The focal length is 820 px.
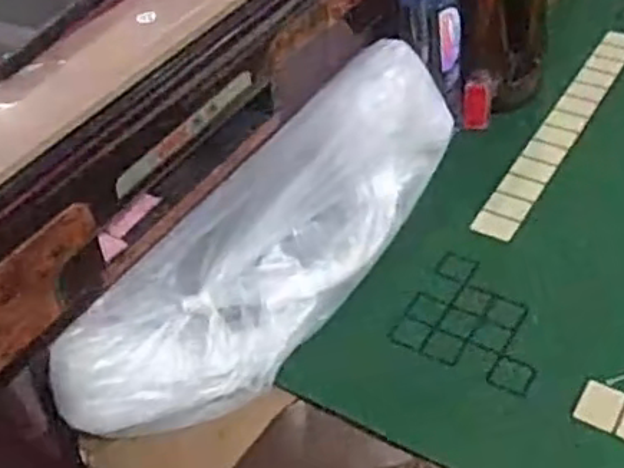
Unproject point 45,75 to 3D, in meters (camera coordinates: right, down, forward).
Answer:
(-0.163, -0.097, 0.498)

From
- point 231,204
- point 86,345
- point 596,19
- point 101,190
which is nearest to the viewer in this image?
point 101,190

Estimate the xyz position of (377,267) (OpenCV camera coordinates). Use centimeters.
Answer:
(5.7, 2.9, 70.6)

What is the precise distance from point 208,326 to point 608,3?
0.775 m

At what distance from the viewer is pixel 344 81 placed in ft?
2.256

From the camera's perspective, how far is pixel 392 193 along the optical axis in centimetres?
70.5

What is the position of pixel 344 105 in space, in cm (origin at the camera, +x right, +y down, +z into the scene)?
(2.8, -10.8, 68.4)

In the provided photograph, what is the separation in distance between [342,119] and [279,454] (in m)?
0.276

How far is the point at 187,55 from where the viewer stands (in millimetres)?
544

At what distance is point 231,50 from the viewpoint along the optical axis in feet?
1.920

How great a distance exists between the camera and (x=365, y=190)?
694 mm

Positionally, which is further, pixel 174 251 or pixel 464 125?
pixel 464 125

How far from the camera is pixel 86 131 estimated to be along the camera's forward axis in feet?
1.610

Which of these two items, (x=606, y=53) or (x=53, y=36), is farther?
(x=606, y=53)

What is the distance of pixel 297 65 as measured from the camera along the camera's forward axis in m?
0.658

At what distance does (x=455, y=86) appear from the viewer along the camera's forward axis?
0.809 meters

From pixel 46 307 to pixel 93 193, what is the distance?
0.076 meters

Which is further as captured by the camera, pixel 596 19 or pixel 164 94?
pixel 596 19

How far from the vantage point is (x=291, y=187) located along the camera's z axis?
25.86 inches

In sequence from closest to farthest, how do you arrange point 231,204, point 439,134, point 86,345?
1. point 86,345
2. point 231,204
3. point 439,134

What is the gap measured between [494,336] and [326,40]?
0.277 meters

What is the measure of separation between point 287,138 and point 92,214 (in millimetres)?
202

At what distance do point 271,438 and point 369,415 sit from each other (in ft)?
0.240
